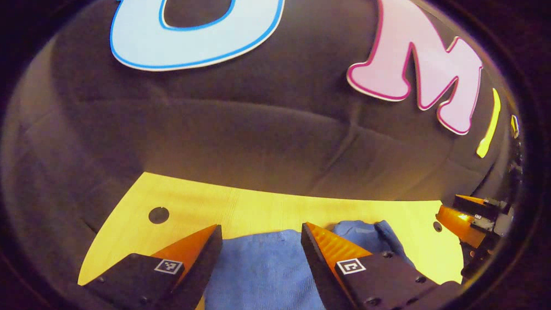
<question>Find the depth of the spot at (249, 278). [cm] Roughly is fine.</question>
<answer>23 cm</answer>
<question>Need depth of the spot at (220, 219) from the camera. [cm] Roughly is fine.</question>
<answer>32 cm</answer>
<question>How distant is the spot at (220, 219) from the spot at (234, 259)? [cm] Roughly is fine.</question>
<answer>10 cm</answer>
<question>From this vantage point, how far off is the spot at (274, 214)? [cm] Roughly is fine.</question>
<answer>36 cm</answer>
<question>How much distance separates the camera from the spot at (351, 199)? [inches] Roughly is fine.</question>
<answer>17 in</answer>
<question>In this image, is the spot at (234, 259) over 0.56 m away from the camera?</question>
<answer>no</answer>
